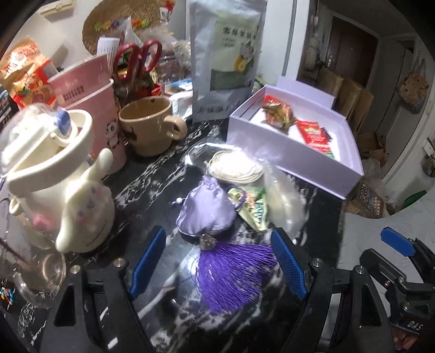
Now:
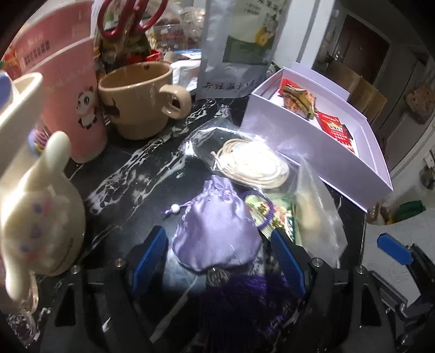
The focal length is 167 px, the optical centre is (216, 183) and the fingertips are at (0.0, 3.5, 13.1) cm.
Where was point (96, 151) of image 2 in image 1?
[119, 165]
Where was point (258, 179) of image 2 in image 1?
[236, 177]
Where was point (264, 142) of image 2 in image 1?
[245, 151]
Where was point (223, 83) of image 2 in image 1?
[213, 107]
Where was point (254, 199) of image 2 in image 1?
[234, 190]
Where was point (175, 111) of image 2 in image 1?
[176, 134]
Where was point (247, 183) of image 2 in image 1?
[229, 180]
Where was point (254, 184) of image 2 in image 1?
[234, 181]
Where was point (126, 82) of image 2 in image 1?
[139, 115]
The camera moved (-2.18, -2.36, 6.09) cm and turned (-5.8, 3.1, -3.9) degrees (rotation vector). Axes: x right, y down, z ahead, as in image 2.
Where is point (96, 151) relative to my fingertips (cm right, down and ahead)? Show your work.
Match in image 1: (119, 165)
Lens distortion: too large to triangulate
Depth ≈ 15.4 cm
Right of the camera ≈ -13.9 cm
Down from the camera ≈ -3.7 cm
Offset = (right, down, depth) - fingertips = (-13.9, -3.7, 15.4) - (0.0, 3.5, 13.1) = (-13.9, -7.2, 2.3) cm
Between the fingers? no
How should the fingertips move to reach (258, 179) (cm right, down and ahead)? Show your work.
Match in image 1: (236, 177)
Lens distortion: small
With the camera's turn undone = (236, 177) rotated by (5.8, -3.1, 3.9) degrees = (228, 161)
Parallax in x = 228 - 258 = -30 px
Pixels from centre = 228 - 216 = 12 px
Depth = (focal length · move right - pixels from centre · move ahead) / parallax = (167 · (-2.18) - 12 · 6.09) / (-30) = (-364.06 - 73.08) / (-30) = -437.14 / (-30) = 14.6 cm
Right of the camera = (x - centre x) · depth / focal length = (258 - 216) · 14.6 / 167 = 3.7 cm
Down from the camera = (y - centre y) · depth / focal length = (179 - 183) · 14.6 / 167 = -0.3 cm
Offset = (right, down, depth) - fingertips = (3.7, -0.3, 14.6) - (0.0, 3.5, 13.1) = (3.7, -3.8, 1.5) cm
Between the fingers? no
